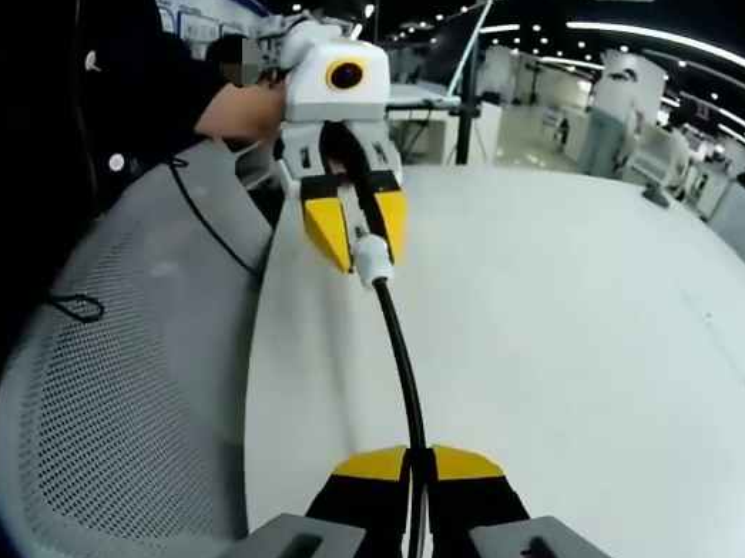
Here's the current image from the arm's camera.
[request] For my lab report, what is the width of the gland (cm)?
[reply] 2.0
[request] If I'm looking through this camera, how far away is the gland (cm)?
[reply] 15.9
